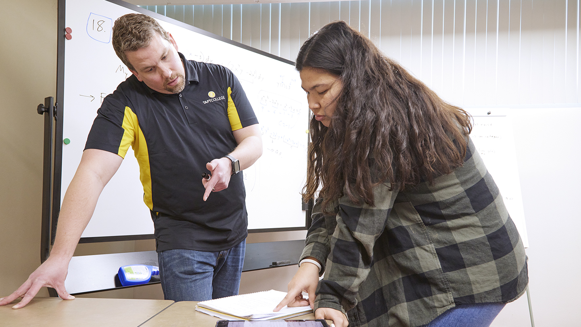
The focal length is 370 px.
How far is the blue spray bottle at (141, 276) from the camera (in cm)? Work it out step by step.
Opposite edges: (118, 276), (159, 271)
Physical size ≈ 18.6 cm
Size in pixels = √((159 - 118)² + (276 - 271)²) = 41 px
Distance = focal length · physical size / size in pixels = 370 · 18.6 / 41 = 167.9 cm
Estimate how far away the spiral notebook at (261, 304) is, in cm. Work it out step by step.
Opposite edges: (205, 313), (308, 306)
Physical size ≈ 23.5 cm
Size in pixels = √((308 - 205)² + (313 - 306)²) = 103 px
Distance = focal length · physical size / size in pixels = 370 · 23.5 / 103 = 84.4 cm
